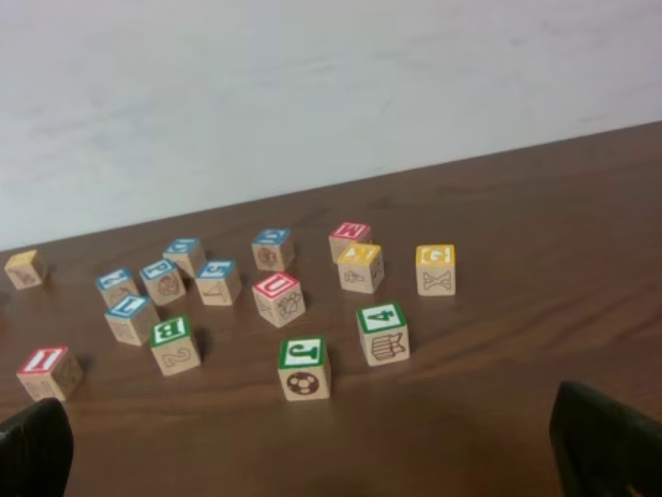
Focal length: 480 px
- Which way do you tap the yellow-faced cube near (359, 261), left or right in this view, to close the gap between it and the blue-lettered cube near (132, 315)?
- left
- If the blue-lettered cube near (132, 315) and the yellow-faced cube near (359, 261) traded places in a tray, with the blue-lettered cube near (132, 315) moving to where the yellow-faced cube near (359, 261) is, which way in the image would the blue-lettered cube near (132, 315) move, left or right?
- right
